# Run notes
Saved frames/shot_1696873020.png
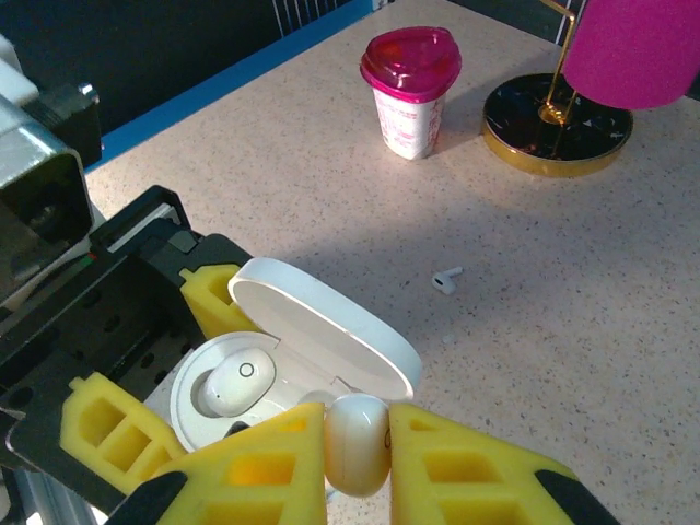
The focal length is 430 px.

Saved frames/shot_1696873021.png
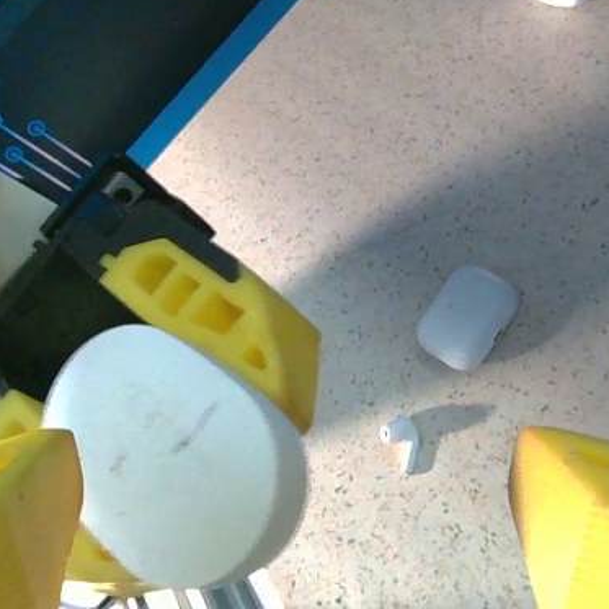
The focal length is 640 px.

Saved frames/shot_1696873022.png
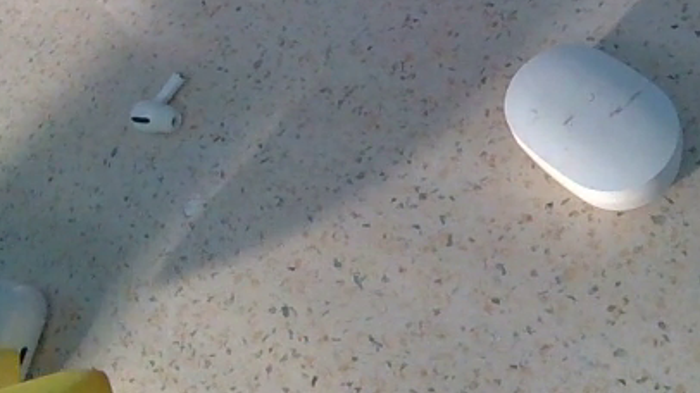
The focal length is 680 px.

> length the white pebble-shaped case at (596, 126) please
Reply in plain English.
In real life, the white pebble-shaped case at (596, 126) is about 5.9 centimeters long.
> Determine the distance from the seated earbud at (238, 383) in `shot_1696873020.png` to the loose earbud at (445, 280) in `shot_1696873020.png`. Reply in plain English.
The segment joining the seated earbud at (238, 383) in `shot_1696873020.png` and the loose earbud at (445, 280) in `shot_1696873020.png` has a length of 28.5 centimeters.
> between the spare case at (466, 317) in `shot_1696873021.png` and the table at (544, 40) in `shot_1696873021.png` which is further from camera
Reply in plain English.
Of the spare case at (466, 317) in `shot_1696873021.png` and the table at (544, 40) in `shot_1696873021.png`, the one sitting further away is the table.
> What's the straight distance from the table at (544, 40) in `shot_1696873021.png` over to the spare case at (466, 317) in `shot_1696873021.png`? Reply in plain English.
Straight-line distance, the table at (544, 40) in `shot_1696873021.png` to the spare case at (466, 317) in `shot_1696873021.png`: 21.8 centimeters.
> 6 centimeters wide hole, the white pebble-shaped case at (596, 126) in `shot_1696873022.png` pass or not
yes
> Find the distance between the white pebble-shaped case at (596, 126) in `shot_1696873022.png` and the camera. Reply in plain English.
The distance between the lens and the white pebble-shaped case at (596, 126) in `shot_1696873022.png` is 20.4 centimeters.
